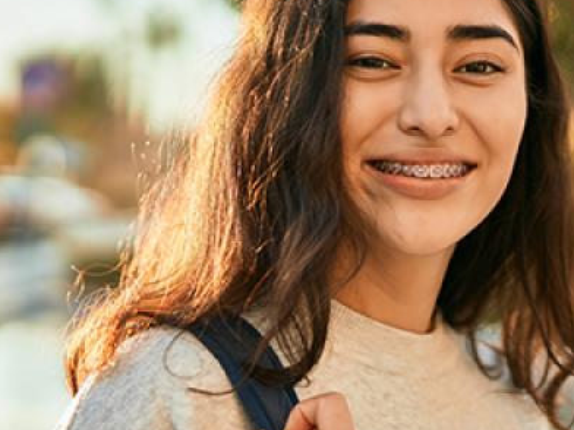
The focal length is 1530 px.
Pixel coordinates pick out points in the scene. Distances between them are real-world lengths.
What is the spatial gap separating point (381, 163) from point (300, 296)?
0.18 meters

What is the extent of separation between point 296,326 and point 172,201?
0.99 feet

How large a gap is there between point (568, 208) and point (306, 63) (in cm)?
56

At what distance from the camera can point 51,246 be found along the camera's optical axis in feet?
96.8

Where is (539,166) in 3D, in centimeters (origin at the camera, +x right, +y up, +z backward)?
(34, 7, -205)

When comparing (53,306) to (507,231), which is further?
(53,306)

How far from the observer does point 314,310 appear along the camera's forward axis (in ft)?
5.42

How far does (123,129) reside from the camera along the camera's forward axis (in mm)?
62189

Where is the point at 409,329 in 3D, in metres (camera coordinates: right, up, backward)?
(0.15, -0.14, -1.85)

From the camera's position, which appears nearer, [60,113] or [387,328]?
[387,328]

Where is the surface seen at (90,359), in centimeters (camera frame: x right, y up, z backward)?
(-20, -15, -159)

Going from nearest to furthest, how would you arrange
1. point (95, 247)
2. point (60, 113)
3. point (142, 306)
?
point (142, 306) < point (95, 247) < point (60, 113)

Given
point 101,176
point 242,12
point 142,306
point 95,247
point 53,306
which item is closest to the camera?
point 142,306

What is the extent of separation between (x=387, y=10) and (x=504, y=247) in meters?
0.54

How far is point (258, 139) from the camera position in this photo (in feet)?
5.68

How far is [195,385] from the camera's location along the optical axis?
1512 millimetres

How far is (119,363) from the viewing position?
1.53 m

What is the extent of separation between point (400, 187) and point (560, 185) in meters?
0.42

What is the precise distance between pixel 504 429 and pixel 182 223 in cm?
49

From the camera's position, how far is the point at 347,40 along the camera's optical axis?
166 centimetres

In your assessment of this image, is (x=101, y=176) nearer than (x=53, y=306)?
No

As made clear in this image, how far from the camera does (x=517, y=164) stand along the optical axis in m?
2.07

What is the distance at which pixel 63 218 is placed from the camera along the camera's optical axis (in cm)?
3620
